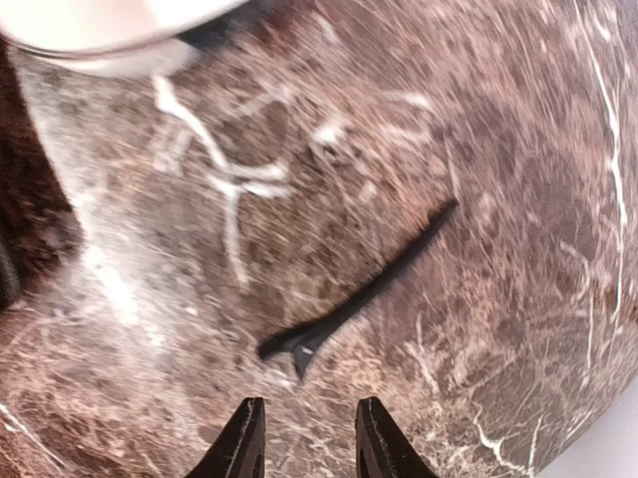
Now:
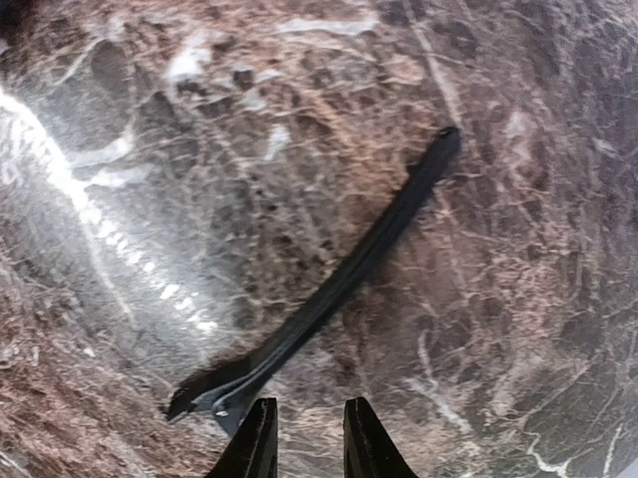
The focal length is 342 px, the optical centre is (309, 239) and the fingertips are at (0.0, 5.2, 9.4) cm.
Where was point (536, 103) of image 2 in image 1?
[497, 189]
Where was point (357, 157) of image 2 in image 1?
[405, 207]
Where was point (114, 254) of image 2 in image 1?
[245, 238]
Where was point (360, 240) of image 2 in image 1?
[399, 253]
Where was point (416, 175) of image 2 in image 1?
[433, 223]
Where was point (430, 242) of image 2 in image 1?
[432, 258]
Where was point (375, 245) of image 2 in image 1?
[406, 257]
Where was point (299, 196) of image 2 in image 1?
[373, 222]
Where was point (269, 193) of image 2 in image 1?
[357, 218]
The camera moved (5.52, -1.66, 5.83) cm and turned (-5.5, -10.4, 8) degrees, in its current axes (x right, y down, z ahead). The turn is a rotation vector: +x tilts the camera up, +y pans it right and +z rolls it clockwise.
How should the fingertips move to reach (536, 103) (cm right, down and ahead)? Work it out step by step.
Match in image 1: (497, 189)
Lens distortion: too large to triangulate
Depth by eye ≈ 7.6 cm
Right of the camera ≈ 6.3 cm
Down from the camera ≈ -3.8 cm
From the fingertips = (right, down, depth) - fingertips = (6.3, -3.8, 7.6) - (0.0, 5.2, 9.4) = (6.3, -9.0, -1.8) cm
If I closed now, would that point be between the fingertips? no
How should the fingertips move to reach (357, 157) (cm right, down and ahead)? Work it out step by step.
Match in image 1: (405, 207)
Lens distortion: small
Without the rotation = (405, 207) rotated by (5.5, 10.4, -8) degrees = (470, 151)
Parallax in x = 470 - 357 = 113 px
Pixels from centre = 470 - 309 = 161 px
Depth = (focal length * move right - pixels from centre * move ahead) / parallax = (342 * 5.52 - 161 * 5.83) / 113 = (1887.84 - 938.63) / 113 = 949.21 / 113 = 8.4 cm
Right of the camera = (x - centre x) * depth / focal length = (357 - 309) * 8.4 / 342 = 1.2 cm
Down from the camera = (y - centre y) * depth / focal length = (157 - 239) * 8.4 / 342 = -2.0 cm
From the fingertips = (right, down, depth) - fingertips = (1.2, -2.0, 8.4) - (0.0, 5.2, 9.4) = (1.2, -7.2, -1.0) cm
If I closed now, would that point be between the fingertips? no
